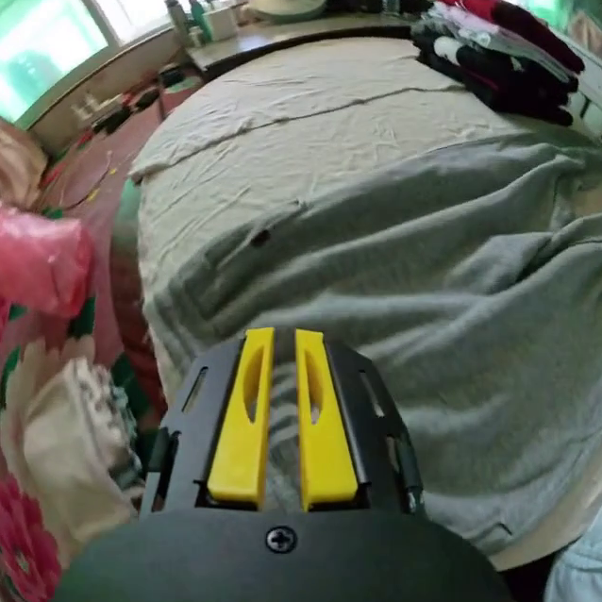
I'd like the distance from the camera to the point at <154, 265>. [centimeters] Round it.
around 34 cm
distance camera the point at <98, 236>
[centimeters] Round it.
around 53 cm
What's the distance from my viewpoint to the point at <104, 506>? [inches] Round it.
around 8 in
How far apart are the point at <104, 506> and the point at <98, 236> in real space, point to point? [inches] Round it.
around 23 in
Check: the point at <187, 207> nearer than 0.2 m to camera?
no
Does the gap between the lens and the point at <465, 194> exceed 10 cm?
yes
